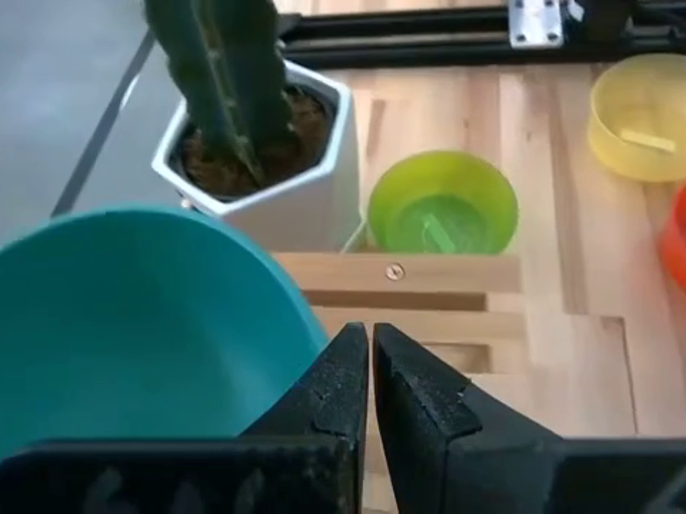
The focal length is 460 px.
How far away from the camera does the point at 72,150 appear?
68.81 inches

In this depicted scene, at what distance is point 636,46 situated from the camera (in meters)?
0.463

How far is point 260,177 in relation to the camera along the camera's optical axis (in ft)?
1.015

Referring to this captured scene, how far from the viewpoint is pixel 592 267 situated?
1.250 ft

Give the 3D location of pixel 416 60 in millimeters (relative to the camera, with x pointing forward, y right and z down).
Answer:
(511, 80, -215)

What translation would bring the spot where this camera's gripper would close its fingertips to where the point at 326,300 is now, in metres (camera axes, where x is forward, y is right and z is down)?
(0.107, -0.014, 0.000)

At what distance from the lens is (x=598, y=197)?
1.343ft

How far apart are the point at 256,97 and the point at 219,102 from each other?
2.2 centimetres

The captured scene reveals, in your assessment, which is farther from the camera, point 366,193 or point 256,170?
point 366,193

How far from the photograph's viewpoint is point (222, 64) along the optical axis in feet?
0.793

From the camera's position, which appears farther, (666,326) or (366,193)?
(366,193)

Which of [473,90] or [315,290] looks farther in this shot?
[473,90]

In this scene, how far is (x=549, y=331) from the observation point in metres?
0.361

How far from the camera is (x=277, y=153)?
0.314m

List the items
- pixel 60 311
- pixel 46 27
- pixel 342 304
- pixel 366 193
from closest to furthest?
1. pixel 60 311
2. pixel 342 304
3. pixel 366 193
4. pixel 46 27

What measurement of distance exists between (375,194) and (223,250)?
27.7 cm

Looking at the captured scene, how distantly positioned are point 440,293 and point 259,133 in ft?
0.525

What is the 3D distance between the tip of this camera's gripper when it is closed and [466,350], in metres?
0.101

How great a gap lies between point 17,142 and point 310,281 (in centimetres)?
211.3

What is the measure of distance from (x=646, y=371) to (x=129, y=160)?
68.12 inches

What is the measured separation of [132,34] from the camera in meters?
2.040

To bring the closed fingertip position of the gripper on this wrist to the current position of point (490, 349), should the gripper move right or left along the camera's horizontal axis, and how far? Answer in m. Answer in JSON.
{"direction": "right", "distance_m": 0.056}

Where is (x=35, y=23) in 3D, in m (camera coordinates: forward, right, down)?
(2.206, -1.512, -1.146)

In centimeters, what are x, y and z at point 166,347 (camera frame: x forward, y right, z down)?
(17.5, -6.8, 3.5)

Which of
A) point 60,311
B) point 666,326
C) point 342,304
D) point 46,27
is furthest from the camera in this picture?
point 46,27

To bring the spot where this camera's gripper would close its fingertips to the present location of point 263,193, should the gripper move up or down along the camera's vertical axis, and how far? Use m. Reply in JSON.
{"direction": "up", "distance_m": 0.059}

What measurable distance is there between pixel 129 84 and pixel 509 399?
209.1 centimetres
